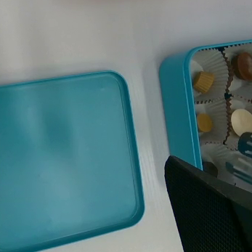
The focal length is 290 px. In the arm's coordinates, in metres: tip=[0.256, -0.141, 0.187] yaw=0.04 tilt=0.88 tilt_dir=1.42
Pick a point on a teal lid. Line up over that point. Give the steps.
Teal lid: at (51, 142)
Where the gripper would land: (45, 142)
Gap right in the image: about 0.006 m
Gap up in the image: about 0.001 m
Image right, in the arm's axes = (cos(yaw), sin(yaw)) = (cos(0.04), sin(0.04)) = (0.999, 0.040)
Image up, in the arm's axes = (-sin(yaw), cos(yaw)) = (-0.040, 0.999)
Move = gap right * image right + gap up * image up = 0.006 * (0.999, 0.040) + 0.001 * (-0.040, 0.999) = (0.006, 0.001) m
Goal = tip + move = (0.256, -0.141) + (0.006, 0.001) = (0.262, -0.140) m
Length of the move = sqrt(0.006^2 + 0.001^2) = 0.006 m
Lined up before moving (within 0.02 m)? 0.006 < 0.02, so yes
